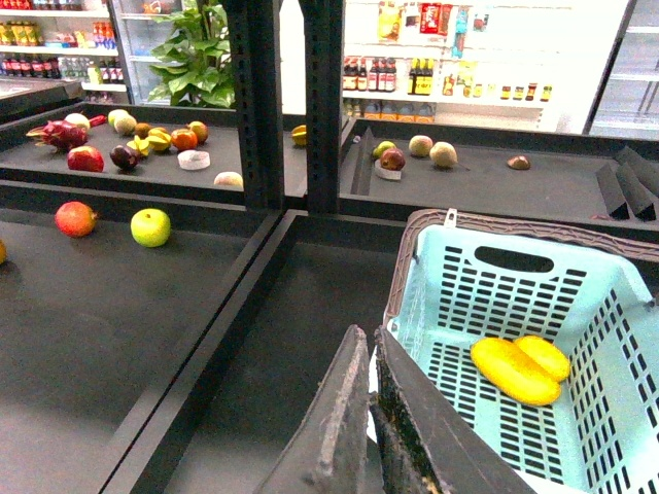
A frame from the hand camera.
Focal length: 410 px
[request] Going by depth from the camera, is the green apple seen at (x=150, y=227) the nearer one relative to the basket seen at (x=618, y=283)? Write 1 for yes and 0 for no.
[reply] 0
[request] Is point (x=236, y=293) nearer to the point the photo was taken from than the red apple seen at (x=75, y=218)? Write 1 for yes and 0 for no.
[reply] 1
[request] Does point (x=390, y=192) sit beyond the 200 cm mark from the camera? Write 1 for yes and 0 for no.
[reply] 0
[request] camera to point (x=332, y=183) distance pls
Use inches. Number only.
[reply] 35.7
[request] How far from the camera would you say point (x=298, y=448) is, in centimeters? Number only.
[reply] 6.6
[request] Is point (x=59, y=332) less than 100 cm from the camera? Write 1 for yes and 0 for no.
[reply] 1
